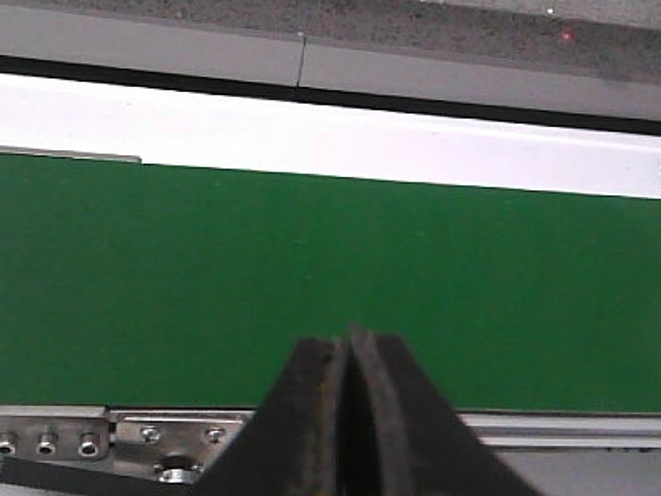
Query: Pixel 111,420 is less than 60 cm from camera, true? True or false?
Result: true
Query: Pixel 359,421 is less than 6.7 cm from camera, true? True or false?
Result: false
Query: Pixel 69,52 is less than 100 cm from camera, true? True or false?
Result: true
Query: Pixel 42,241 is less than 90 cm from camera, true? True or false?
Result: true
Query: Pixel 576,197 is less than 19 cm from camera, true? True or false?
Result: false
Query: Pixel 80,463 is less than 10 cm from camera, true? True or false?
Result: false
